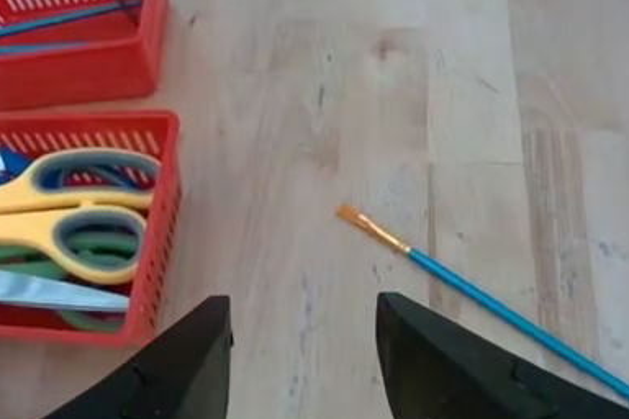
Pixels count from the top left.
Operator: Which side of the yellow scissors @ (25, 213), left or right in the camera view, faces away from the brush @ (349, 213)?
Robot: left
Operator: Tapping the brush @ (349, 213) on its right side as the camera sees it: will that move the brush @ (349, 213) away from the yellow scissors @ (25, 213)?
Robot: no
